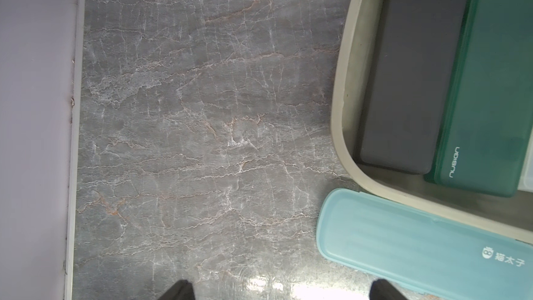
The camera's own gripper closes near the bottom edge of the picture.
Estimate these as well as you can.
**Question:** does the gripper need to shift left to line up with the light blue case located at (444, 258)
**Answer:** nope

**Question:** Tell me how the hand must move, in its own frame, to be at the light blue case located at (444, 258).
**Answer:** 17.2 cm to the right / 8.0 cm down / 8.9 cm forward

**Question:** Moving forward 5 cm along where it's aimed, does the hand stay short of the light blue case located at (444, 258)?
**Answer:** yep

